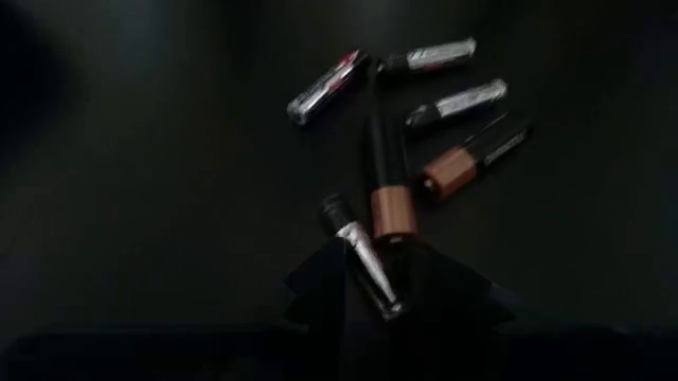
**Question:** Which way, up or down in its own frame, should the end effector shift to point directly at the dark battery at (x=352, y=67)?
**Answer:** up

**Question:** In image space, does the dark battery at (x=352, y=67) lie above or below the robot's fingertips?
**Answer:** above

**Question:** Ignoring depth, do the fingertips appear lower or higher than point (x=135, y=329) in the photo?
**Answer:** higher

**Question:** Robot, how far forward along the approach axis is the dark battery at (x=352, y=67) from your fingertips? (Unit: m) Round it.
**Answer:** approximately 0.05 m

